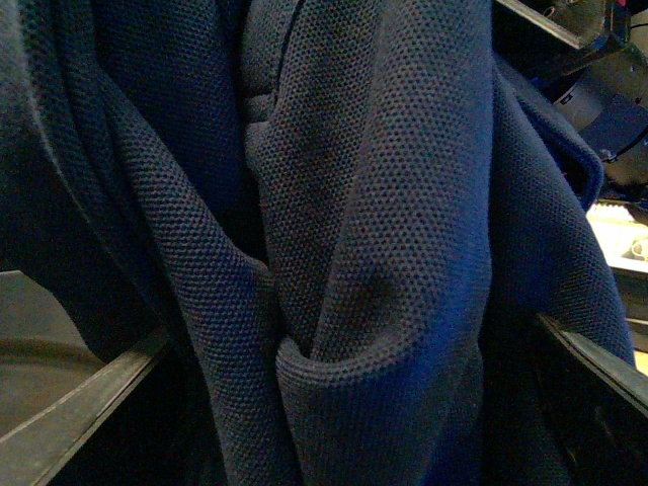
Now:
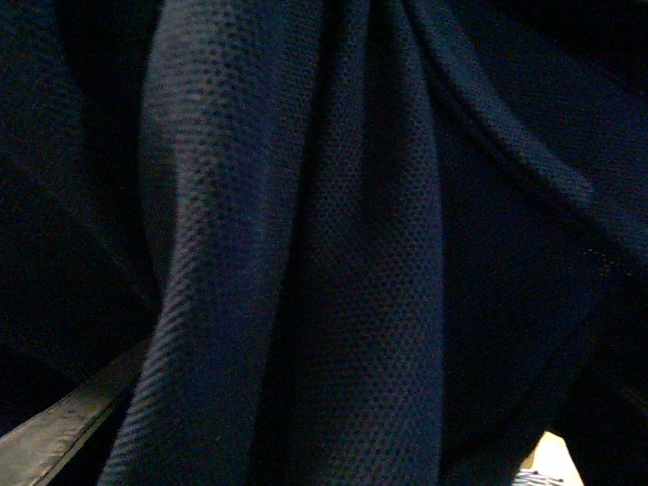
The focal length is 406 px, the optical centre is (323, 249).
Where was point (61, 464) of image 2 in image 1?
on the gripper
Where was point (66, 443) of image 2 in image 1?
on the gripper
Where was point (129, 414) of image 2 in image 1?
on the gripper
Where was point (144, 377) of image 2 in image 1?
on the gripper
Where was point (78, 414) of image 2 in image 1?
on the gripper
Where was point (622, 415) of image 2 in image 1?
on the gripper
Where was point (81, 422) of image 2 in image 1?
on the gripper
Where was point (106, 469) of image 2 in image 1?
on the gripper
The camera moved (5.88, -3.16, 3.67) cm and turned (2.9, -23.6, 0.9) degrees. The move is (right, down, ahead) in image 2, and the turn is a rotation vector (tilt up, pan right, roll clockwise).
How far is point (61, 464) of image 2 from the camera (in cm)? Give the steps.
In image 1: it moves with the camera, so can't triangulate
Estimated depth ≈ 5.5 cm
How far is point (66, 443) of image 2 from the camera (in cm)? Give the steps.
In image 1: it moves with the camera, so can't triangulate
Estimated depth ≈ 5.8 cm
